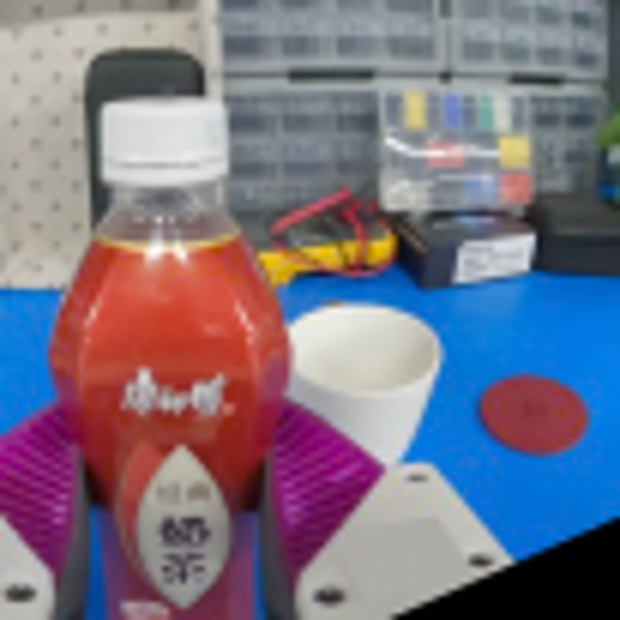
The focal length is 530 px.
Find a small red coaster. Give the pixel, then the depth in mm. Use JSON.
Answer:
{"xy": [538, 418], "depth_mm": 344}

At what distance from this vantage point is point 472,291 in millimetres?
523

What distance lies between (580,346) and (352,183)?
0.321 meters

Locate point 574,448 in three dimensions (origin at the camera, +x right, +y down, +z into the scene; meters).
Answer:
(0.186, 0.104, 0.314)

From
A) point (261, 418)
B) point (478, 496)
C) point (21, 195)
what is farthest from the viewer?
point (21, 195)

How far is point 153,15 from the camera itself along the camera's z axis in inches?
17.46

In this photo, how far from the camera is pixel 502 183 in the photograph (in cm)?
56.3

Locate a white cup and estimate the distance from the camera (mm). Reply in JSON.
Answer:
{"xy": [364, 376], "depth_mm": 327}

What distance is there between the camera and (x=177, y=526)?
116 millimetres

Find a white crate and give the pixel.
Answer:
(81,45)

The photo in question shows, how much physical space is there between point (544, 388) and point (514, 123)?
0.326 metres

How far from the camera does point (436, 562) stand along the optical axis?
0.081 metres

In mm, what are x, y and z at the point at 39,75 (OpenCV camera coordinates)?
(-273, -236, 446)

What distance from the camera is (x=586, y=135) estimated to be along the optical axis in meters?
0.644

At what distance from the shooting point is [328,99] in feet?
1.779

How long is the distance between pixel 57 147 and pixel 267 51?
25.1 cm

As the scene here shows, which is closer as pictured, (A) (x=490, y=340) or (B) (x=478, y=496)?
(B) (x=478, y=496)

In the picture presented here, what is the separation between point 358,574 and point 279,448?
50 millimetres

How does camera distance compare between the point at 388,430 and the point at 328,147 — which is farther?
the point at 328,147

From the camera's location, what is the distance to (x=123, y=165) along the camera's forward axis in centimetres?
9.6
